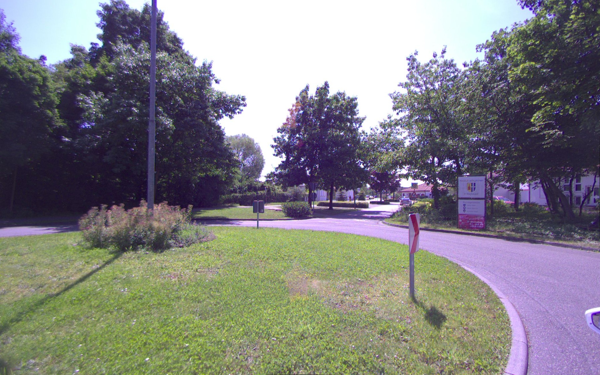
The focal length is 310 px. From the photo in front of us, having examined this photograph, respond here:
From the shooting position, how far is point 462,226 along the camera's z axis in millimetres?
15098

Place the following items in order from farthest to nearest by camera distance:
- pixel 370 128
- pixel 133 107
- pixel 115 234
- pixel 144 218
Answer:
pixel 370 128
pixel 133 107
pixel 144 218
pixel 115 234

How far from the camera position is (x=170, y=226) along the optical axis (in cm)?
674

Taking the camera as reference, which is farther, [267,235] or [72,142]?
[72,142]

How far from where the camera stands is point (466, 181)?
1530 cm

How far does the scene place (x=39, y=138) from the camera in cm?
1721

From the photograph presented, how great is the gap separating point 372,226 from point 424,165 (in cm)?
1168

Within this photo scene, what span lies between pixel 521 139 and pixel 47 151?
2592 centimetres

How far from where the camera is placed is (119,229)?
590 centimetres

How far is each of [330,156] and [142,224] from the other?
24.2 metres

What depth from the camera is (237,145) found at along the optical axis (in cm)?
5222

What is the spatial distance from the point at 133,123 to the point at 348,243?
12564 millimetres

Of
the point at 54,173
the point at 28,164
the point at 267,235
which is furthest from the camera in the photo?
the point at 54,173

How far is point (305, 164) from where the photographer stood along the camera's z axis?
99.3 ft

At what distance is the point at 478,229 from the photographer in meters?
13.8

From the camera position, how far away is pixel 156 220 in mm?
6221

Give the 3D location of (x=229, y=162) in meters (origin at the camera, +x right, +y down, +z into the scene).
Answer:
(-4.89, -1.77, 20.57)

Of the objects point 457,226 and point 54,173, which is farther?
point 54,173

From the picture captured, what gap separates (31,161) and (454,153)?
86.6ft

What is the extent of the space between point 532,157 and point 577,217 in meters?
3.53

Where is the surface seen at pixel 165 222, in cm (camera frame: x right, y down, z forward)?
(-291, 66, 657)

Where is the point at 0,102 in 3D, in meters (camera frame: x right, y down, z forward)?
(-14.60, -4.06, 14.90)

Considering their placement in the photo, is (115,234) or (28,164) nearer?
(115,234)
